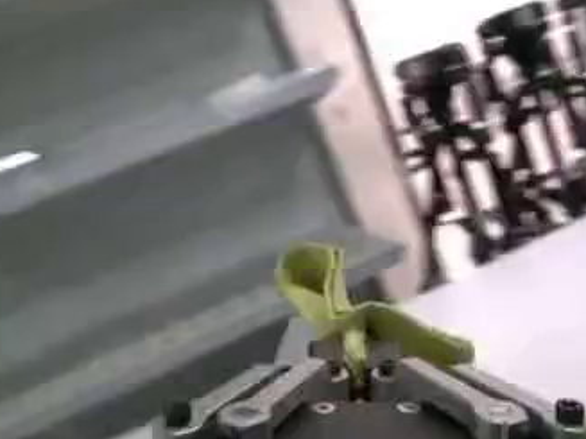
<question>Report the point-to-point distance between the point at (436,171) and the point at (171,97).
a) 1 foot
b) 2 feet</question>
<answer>b</answer>
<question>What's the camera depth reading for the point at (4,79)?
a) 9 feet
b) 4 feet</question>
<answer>b</answer>
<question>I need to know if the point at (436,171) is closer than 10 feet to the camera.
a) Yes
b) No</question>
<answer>a</answer>
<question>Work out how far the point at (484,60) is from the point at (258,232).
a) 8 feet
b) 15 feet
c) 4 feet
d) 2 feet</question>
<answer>d</answer>
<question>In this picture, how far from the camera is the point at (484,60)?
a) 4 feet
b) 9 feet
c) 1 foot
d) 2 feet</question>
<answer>a</answer>
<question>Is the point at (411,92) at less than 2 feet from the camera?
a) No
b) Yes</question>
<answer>a</answer>
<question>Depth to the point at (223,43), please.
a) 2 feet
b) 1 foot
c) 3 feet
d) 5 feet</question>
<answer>d</answer>
